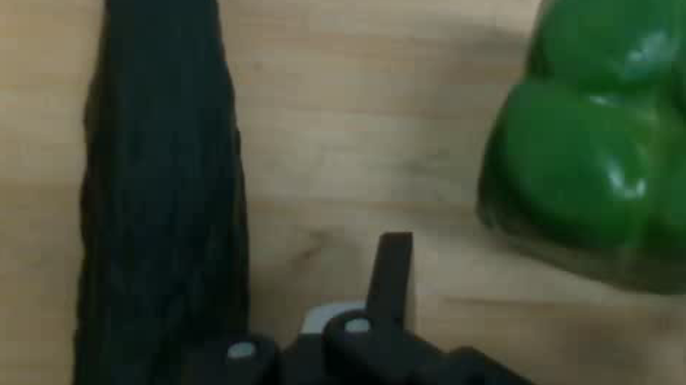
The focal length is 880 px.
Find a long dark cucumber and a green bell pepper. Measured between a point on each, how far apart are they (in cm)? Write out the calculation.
Long dark cucumber: at (156, 200), depth ≈ 19.7 cm
Green bell pepper: at (660, 124), depth ≈ 16.9 cm
Difference across the image ≈ 10.7 cm
Depth difference = 19.7 - 16.9 = 2.8 cm
Total distance = √(difference across the image² + depth difference²) = √(10.7² + 2.8²) = 11.1 cm
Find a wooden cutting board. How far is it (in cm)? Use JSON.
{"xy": [374, 96], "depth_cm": 24.3}
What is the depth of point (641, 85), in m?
0.17
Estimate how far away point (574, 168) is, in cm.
16.4
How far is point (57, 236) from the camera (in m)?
0.22
